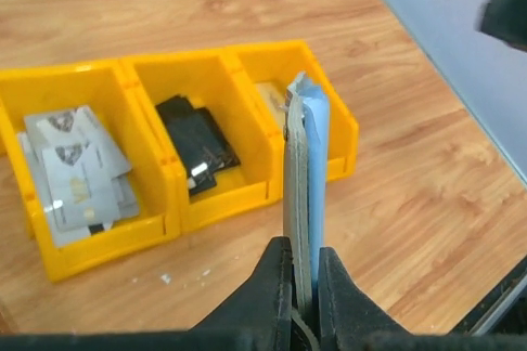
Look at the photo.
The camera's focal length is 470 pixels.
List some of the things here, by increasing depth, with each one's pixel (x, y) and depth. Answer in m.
white packet: [61, 238], 0.411 m
white packet: [81, 191], 0.436 m
white packet: [126, 198], 0.461 m
white packet: [79, 126], 0.465 m
yellow plastic bin: [208, 78], 0.543 m
yellow plastic bin: [277, 64], 0.601 m

